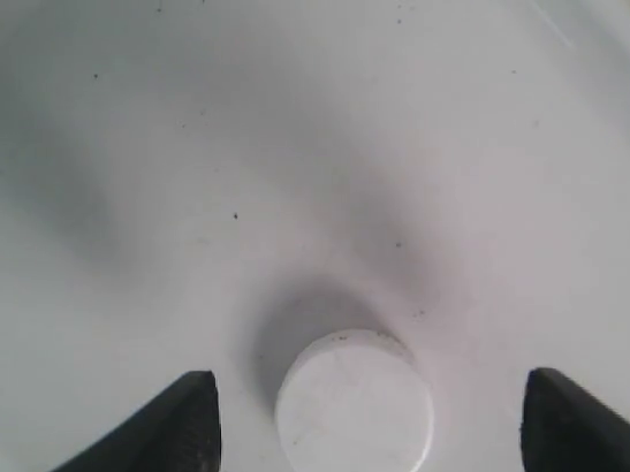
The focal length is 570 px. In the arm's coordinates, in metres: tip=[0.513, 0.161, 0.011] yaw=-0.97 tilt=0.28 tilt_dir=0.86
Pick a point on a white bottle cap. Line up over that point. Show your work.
White bottle cap: pixel (354, 403)
Going straight down, the gripper lands at: (379, 371)
Gap right in the picture ≈ -0.006 m
Gap up in the picture ≈ -0.009 m
Picture right, in the arm's axes = (cos(yaw), sin(yaw)) = (cos(-0.97), sin(-0.97)) = (0.565, -0.825)
Picture up, in the arm's axes = (-sin(yaw), cos(yaw)) = (0.825, 0.565)
Move = gap right × picture right + gap up × picture up = -0.006 × (0.565, -0.825) + (-0.009) × (0.825, 0.565) = (-0.011, 0.000) m
New position = tip + move = (0.513, 0.161) + (-0.011, 0.000) = (0.502, 0.161) m
Distance to move = √((-0.011)² + 0.000²) = 0.011 m
Lined up before moving (within 0.02 m)? 0.011 < 0.02, so yes
